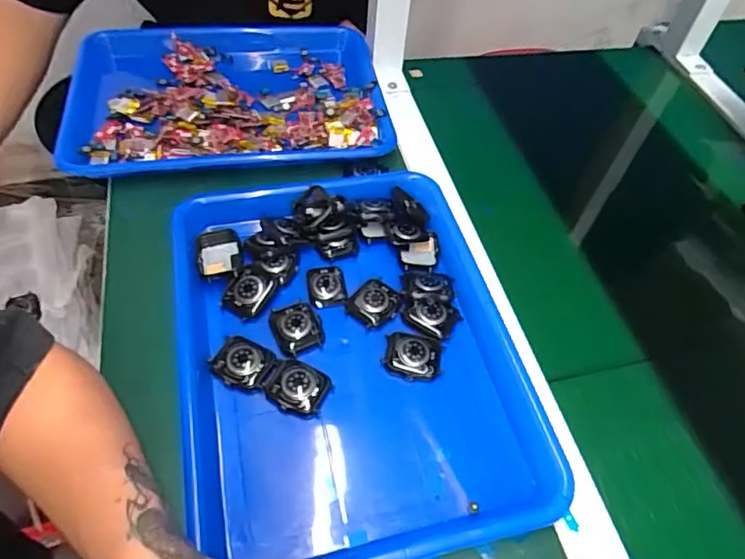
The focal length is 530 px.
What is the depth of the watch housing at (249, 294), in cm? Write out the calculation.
Opposite edges: (262, 271), (235, 315)
Actual size ~ 4.4 cm
Size in the image = sqrt((262 - 235)**2 + (315 - 271)**2) = 52 px
Distance from the camera = focal length * actual size / size in the image = 530 * 4.4 / 52 = 44.8 cm
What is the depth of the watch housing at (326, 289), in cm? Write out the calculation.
Opposite edges: (322, 267), (330, 306)
Actual size ~ 3.5 cm
Size in the image = sqrt((330 - 322)**2 + (306 - 267)**2) = 40 px
Distance from the camera = focal length * actual size / size in the image = 530 * 3.5 / 40 = 46.4 cm
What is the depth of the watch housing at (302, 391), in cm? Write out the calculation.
Opposite edges: (269, 375), (321, 404)
Actual size ~ 4.6 cm
Size in the image = sqrt((321 - 269)**2 + (404 - 375)**2) = 60 px
Distance from the camera = focal length * actual size / size in the image = 530 * 4.6 / 60 = 40.6 cm
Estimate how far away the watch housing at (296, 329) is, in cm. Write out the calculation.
Opposite edges: (286, 306), (305, 352)
Actual size ~ 4.0 cm
Size in the image = sqrt((305 - 286)**2 + (352 - 306)**2) = 50 px
Distance from the camera = focal length * actual size / size in the image = 530 * 4.0 / 50 = 42.4 cm
